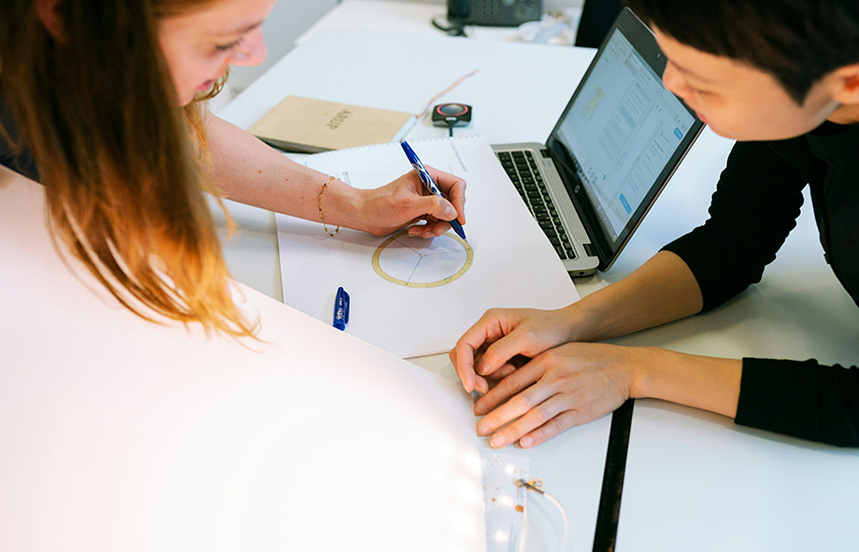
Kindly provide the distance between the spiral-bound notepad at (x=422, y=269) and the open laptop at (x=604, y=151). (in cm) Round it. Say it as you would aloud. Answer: twenty-six centimetres
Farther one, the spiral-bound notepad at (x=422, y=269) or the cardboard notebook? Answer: the cardboard notebook
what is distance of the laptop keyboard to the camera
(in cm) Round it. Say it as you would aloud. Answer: one hundred nineteen centimetres
